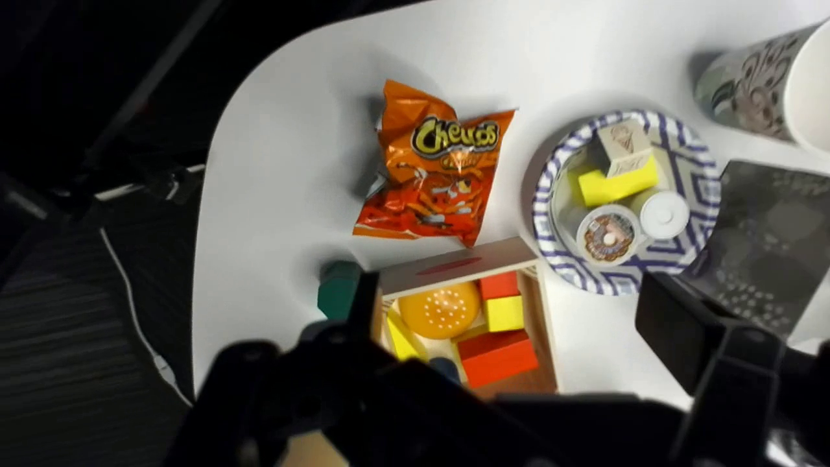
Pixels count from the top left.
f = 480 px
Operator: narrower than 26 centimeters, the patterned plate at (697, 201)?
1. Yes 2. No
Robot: 1
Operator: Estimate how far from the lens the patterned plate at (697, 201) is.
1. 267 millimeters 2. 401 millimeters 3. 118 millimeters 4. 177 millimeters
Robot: 2
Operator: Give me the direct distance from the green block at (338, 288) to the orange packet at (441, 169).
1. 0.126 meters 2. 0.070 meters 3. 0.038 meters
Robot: 1
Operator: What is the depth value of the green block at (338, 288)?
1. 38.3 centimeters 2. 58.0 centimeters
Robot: 1
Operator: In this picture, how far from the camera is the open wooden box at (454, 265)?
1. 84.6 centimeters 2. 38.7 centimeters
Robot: 2
